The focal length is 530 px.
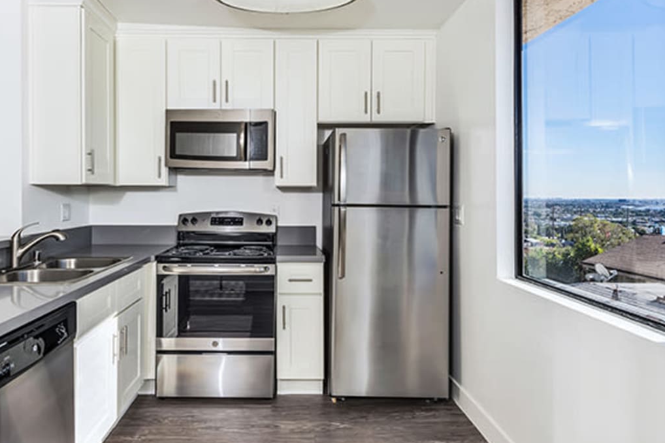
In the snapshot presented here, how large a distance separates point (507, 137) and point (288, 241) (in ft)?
6.04

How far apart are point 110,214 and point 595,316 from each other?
3207 mm

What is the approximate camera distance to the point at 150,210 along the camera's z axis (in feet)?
12.6

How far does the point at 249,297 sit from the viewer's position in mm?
3250

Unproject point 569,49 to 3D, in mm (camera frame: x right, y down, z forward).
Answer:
(918, -667, 2084)

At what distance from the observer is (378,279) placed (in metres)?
3.17

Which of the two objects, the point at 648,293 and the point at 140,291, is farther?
the point at 140,291

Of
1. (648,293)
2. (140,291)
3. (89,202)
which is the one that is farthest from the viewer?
(89,202)

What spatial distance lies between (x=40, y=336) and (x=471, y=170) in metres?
2.22

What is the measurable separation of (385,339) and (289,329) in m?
0.60

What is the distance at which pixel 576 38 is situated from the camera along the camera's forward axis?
203 cm

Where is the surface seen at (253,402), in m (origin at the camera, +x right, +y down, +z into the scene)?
(-0.48, 1.09, 3.22)

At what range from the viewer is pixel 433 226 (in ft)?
10.4

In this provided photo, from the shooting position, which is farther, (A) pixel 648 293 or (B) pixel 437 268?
(B) pixel 437 268

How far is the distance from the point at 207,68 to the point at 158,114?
449 mm

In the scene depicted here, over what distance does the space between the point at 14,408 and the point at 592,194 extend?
6.69 ft

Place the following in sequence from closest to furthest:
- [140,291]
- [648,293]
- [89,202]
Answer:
[648,293] → [140,291] → [89,202]

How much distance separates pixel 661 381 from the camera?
147 cm

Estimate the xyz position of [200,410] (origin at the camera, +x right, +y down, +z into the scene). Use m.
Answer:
(-0.76, 1.09, 3.08)

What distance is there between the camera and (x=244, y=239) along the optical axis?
3820mm

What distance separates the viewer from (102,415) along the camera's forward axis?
2.49m

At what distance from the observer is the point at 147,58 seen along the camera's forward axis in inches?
138

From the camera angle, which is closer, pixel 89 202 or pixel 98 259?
pixel 98 259
